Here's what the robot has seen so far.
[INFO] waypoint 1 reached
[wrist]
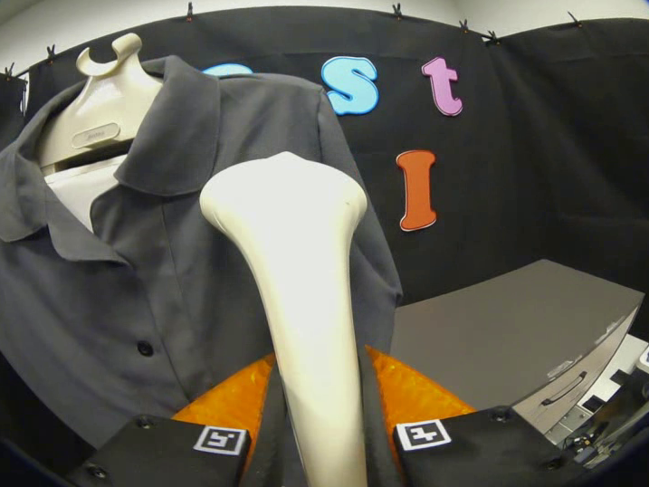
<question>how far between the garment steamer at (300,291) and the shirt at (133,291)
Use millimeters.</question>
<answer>197 millimetres</answer>
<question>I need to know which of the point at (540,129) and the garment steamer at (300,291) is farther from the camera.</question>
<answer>the point at (540,129)</answer>
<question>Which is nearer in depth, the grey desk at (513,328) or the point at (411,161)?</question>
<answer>the grey desk at (513,328)</answer>
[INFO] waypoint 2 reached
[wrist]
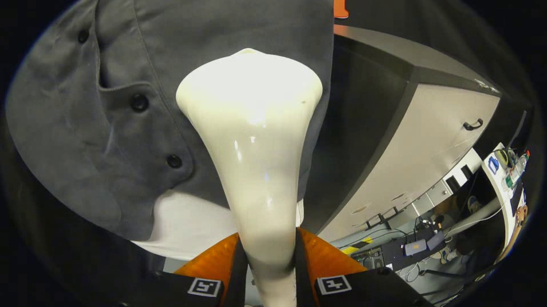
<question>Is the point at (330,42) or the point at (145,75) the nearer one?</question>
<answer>the point at (145,75)</answer>
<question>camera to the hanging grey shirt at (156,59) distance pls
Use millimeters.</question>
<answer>109 millimetres</answer>
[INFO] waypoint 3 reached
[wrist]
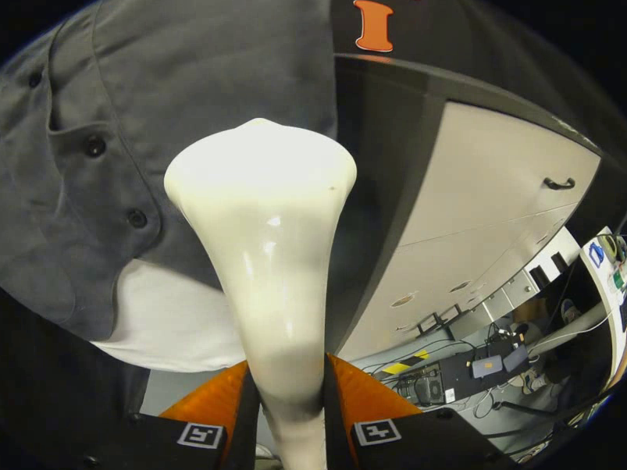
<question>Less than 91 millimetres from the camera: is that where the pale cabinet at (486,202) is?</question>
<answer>no</answer>
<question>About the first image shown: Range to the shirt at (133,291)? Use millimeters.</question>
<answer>223 millimetres</answer>
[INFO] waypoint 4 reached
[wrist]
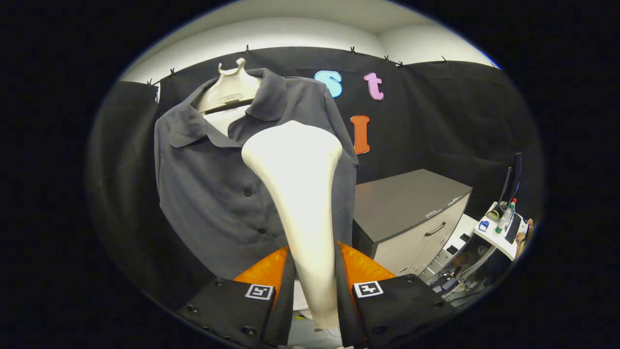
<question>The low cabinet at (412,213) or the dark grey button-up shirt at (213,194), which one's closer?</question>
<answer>the dark grey button-up shirt</answer>
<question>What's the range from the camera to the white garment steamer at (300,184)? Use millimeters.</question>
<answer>115 millimetres</answer>
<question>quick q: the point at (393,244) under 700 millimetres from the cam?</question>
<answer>yes</answer>
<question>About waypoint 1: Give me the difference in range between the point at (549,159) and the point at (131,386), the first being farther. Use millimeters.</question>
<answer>842 millimetres</answer>
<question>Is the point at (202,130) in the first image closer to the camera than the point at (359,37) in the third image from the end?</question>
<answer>no</answer>
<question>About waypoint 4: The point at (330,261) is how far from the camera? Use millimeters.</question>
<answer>111 millimetres</answer>
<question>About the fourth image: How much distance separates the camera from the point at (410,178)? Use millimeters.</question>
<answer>648 millimetres</answer>
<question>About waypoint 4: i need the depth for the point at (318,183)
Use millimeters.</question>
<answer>119 millimetres</answer>
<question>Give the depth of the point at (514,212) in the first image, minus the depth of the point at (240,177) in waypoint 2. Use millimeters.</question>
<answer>1184 millimetres</answer>
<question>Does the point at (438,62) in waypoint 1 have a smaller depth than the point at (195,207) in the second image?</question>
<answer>no</answer>
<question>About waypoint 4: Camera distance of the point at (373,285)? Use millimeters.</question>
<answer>62 millimetres</answer>
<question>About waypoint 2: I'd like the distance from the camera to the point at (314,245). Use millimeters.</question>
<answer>109 millimetres</answer>
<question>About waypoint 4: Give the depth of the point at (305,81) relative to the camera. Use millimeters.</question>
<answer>303 millimetres</answer>
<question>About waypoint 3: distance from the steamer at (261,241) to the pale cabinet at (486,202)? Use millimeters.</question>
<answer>217 millimetres</answer>
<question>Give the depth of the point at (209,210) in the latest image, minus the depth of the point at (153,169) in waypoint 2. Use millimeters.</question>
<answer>112 millimetres</answer>
